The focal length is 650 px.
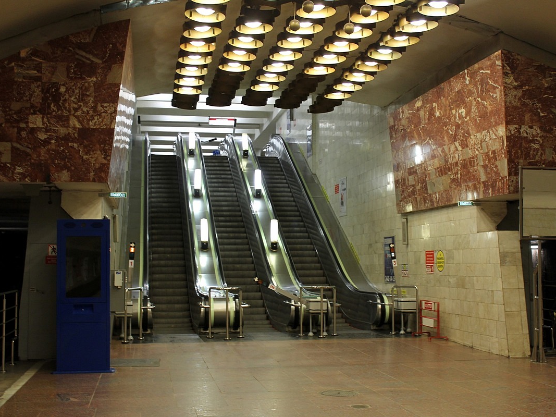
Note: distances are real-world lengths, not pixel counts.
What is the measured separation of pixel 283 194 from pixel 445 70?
26.3 feet

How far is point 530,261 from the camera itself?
10.3 meters

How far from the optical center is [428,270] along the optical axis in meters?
11.8

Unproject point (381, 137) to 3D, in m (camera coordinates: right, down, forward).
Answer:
(2.16, -1.49, 13.71)

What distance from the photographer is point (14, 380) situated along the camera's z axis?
24.7ft

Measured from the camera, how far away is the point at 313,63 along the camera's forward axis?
9907mm

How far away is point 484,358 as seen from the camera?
9.21 m

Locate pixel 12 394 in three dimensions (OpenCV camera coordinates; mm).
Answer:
(-2705, 1900, 6669)

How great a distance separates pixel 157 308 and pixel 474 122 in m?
7.18

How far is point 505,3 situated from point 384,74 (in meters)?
3.34

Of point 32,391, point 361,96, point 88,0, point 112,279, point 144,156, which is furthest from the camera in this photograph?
point 144,156

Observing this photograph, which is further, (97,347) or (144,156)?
(144,156)

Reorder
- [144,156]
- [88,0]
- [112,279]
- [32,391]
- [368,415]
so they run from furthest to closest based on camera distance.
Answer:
[144,156], [112,279], [88,0], [32,391], [368,415]

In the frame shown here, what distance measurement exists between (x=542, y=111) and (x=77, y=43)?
20.9 feet

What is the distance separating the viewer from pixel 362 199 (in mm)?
15080

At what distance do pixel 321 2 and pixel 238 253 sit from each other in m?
8.53

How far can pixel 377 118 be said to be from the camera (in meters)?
13.9

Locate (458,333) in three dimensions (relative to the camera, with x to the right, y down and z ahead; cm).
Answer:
(298, 206, 1077)

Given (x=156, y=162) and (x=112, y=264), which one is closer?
(x=112, y=264)

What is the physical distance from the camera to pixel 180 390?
6.90m

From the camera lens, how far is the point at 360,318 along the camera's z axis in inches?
503

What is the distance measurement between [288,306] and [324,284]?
2.66 m

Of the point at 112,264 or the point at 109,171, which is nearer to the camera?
the point at 109,171
